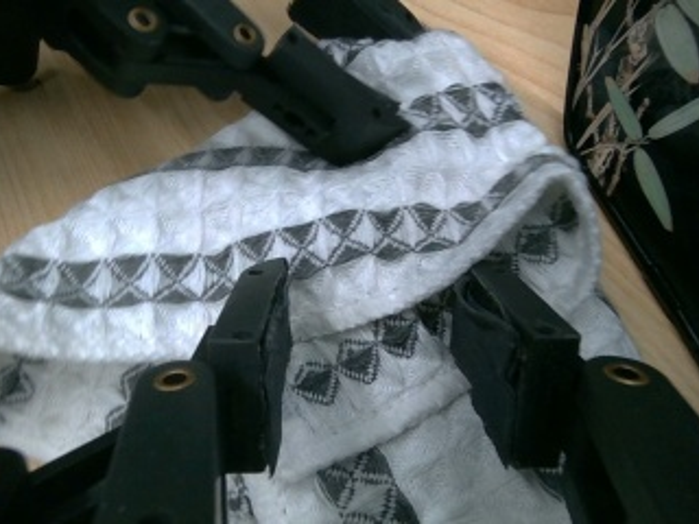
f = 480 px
From the camera's point of view, is the spot at (584, 49) or the spot at (403, 282) farther away?
That's the spot at (584, 49).
Is it the spot at (86, 108) or the spot at (479, 175) that's closer to the camera?
Looks like the spot at (479, 175).
In the actual world, the spot at (479, 175) is how far from the spot at (470, 418)? Use inches.
Roughly 1.9 inches.
Along the viewing direction, how far away is the spot at (389, 450)? Use inches.
The spot at (389, 450) sits about 3.2 inches away.
